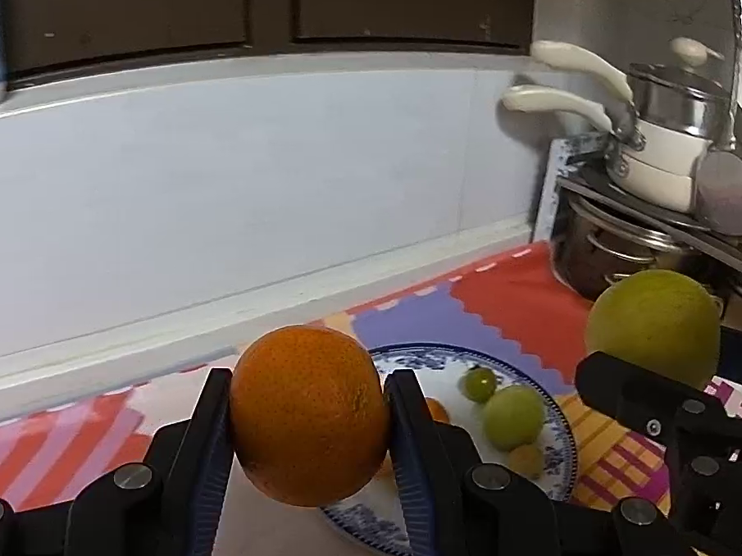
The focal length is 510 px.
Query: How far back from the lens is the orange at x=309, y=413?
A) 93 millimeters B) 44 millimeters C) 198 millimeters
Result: A
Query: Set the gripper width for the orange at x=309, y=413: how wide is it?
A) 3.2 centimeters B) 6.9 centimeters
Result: A
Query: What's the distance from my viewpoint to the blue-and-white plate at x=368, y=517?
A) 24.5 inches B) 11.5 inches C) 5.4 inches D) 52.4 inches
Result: B
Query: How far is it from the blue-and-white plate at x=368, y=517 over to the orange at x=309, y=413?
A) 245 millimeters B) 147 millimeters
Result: A
